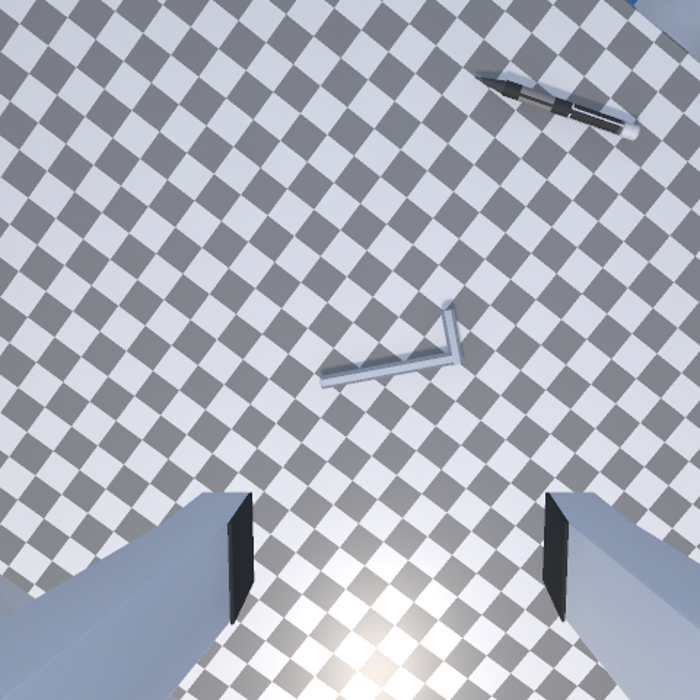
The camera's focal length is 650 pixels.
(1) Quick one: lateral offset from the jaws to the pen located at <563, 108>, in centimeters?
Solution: right: 9.5 centimeters
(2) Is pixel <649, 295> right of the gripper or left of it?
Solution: right
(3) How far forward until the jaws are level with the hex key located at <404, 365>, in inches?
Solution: around 10.3 inches
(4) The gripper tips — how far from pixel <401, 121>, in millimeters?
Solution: around 306 millimeters
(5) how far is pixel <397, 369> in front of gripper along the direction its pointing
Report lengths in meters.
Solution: around 0.261 meters
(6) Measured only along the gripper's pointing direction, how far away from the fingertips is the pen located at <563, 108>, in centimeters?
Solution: around 25.8 centimeters
